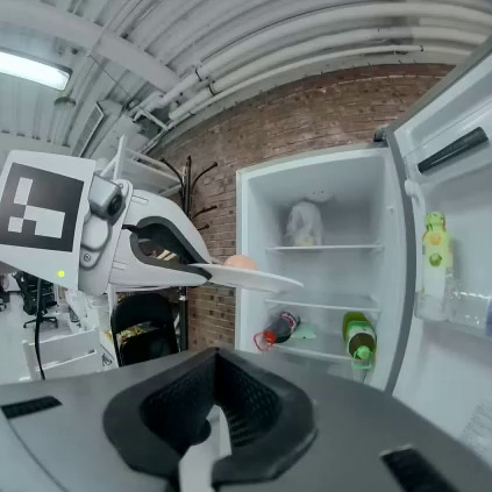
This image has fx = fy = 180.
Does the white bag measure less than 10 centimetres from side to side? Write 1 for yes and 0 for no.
0
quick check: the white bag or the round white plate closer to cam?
round white plate
